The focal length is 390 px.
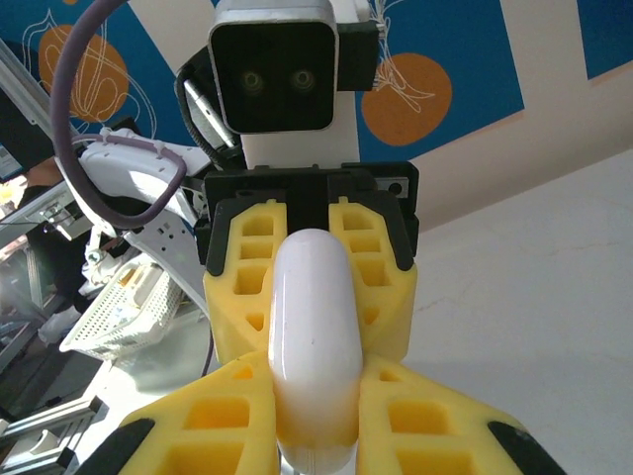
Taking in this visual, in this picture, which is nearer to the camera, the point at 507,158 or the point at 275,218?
the point at 275,218

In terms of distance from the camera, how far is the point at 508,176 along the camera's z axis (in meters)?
0.772

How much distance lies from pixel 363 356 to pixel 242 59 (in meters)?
0.100

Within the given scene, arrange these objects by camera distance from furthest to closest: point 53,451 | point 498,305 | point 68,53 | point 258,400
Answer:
point 53,451 → point 498,305 → point 68,53 → point 258,400

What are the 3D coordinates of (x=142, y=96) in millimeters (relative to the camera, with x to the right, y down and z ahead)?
(-314, -258, 706)

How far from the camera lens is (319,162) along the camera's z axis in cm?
17.4

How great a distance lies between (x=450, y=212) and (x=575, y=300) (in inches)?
13.64

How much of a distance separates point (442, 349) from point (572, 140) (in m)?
0.500

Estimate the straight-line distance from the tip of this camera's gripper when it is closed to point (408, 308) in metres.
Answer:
0.036

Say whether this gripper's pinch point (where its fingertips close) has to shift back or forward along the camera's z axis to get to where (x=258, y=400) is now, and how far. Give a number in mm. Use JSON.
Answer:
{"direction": "back", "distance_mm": 25}

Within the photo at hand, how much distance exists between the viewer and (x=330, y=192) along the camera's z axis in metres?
0.150

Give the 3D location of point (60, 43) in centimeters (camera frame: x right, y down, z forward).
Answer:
(-43.6, -33.4, 66.0)

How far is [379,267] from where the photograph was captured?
12.3 centimetres

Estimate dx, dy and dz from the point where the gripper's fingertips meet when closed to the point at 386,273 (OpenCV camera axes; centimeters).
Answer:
(2.1, -2.2, 2.7)

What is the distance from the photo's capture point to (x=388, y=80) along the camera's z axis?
0.680 meters

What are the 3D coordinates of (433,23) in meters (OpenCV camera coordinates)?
(0.195, -0.351, 0.631)

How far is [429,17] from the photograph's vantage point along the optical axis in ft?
2.057

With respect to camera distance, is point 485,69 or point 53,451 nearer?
point 485,69

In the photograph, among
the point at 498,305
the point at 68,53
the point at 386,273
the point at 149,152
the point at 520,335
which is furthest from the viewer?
the point at 498,305

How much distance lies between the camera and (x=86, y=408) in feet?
2.614

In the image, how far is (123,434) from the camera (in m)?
0.058

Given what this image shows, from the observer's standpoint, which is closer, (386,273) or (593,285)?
(386,273)

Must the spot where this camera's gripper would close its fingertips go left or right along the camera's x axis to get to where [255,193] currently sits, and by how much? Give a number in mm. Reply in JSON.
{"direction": "left", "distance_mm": 24}

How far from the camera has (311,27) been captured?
0.120 meters

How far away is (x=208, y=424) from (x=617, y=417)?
470 millimetres

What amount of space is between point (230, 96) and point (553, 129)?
2.520 feet

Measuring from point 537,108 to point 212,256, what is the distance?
762mm
